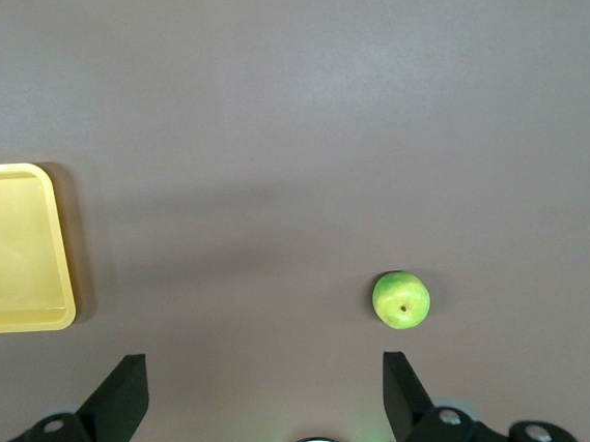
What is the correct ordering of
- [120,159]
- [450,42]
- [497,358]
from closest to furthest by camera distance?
1. [450,42]
2. [120,159]
3. [497,358]

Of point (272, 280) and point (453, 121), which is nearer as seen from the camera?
point (453, 121)

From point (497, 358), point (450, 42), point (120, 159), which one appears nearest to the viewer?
point (450, 42)

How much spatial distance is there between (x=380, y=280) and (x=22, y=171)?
0.551m

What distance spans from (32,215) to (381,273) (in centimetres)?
54.8

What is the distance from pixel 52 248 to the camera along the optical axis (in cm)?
62.2

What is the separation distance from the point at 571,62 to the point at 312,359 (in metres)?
0.588

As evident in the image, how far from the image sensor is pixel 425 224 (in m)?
0.612

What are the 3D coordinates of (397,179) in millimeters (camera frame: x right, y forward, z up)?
(152, 597, 62)

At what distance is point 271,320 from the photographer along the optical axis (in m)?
0.653

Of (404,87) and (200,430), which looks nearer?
(404,87)

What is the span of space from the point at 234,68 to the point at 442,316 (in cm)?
49.8

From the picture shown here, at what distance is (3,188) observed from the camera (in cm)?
60.1

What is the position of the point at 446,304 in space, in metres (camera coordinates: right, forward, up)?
(0.242, 0.644, -0.134)

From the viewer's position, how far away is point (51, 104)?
575mm

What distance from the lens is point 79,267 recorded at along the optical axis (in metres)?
0.635

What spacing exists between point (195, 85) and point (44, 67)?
0.720 feet

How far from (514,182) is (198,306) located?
1.720 feet

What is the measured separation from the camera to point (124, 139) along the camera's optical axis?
1.924 ft

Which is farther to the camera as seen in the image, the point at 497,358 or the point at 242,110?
the point at 497,358

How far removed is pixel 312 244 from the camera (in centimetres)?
62.2

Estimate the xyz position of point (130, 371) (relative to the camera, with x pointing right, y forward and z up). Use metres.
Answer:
(-0.056, 0.135, -0.051)

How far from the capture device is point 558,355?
66.3cm
